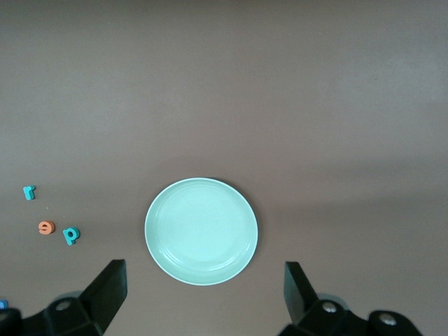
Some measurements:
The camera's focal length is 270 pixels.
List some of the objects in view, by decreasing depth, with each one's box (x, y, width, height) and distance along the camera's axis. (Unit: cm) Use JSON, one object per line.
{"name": "blue plastic piece", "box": [63, 227, 17, 19], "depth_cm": 51.0}
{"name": "blue plastic piece", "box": [23, 185, 13, 15], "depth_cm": 49.5}
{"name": "turquoise plate", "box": [145, 178, 113, 108], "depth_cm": 49.2}

